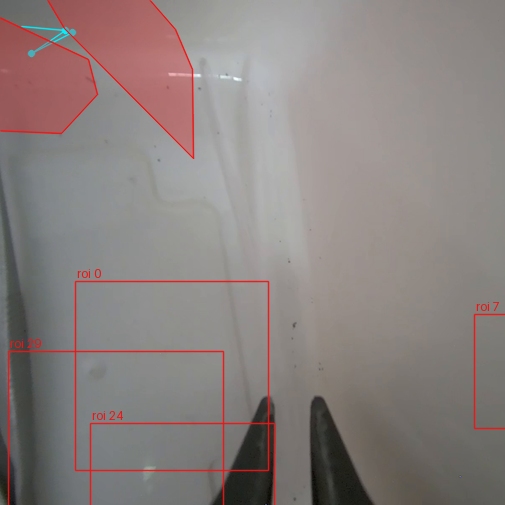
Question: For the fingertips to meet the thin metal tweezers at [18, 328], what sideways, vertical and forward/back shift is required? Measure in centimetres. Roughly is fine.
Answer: 8 left, 3 up, 1 forward

